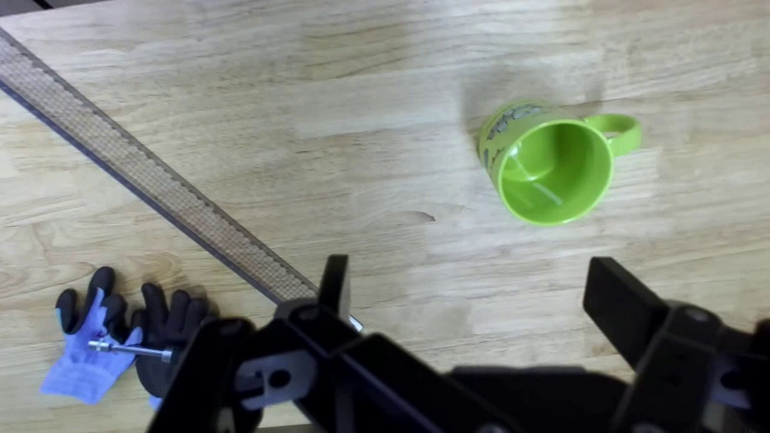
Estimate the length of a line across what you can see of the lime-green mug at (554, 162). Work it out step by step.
True span ≈ 8.7 cm
Endpoints: (545, 225), (563, 112)
Apparent span = √((563 − 545)² + (225 − 112)²) = 114 px
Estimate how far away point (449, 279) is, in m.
0.483
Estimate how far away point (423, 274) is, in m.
0.480
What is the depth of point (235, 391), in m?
0.095
